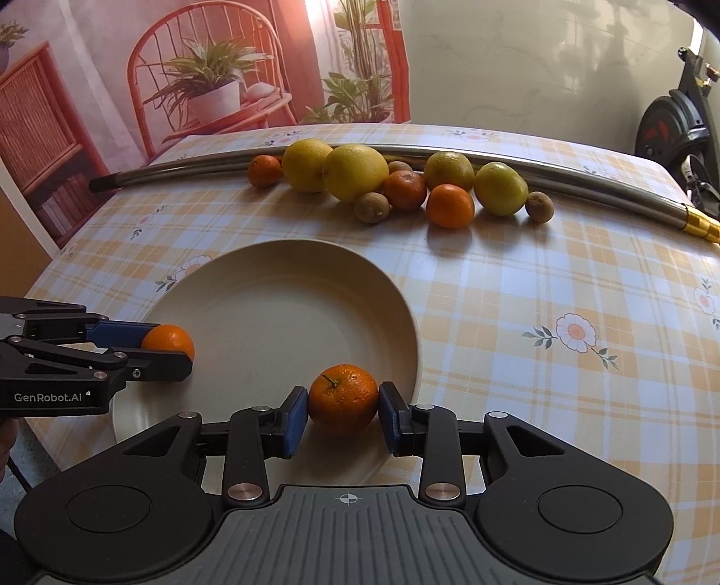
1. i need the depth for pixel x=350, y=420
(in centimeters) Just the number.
13.0
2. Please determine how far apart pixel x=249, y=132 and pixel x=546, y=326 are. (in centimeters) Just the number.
54.7
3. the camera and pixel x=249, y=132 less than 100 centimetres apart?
yep
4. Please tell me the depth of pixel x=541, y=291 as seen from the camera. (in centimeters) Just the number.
20.7
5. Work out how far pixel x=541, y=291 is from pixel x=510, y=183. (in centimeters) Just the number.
9.1
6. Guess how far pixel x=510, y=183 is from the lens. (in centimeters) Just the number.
22.9
